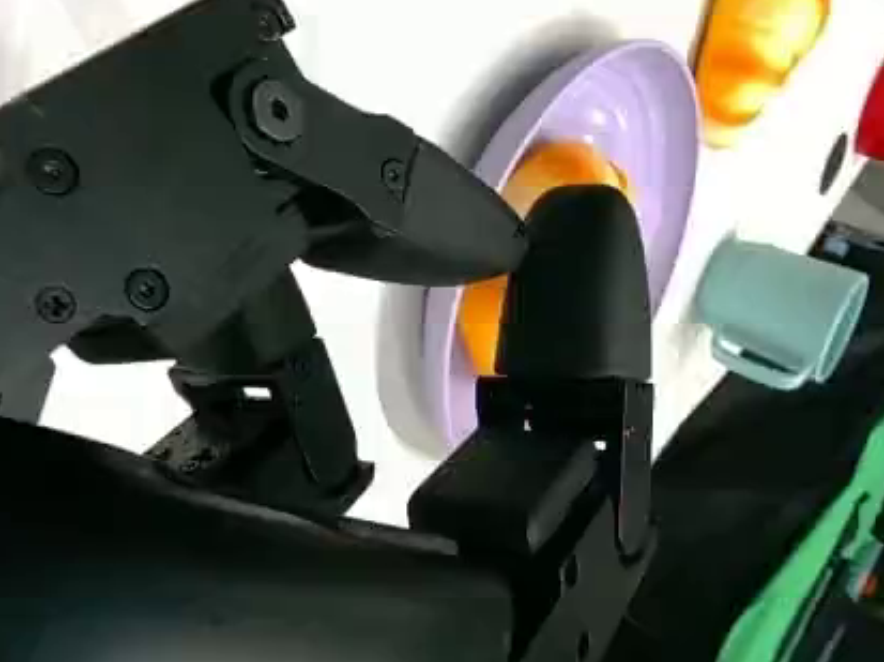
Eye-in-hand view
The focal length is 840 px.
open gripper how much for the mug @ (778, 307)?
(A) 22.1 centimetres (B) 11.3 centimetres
B
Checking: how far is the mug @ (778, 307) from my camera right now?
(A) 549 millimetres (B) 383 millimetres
A
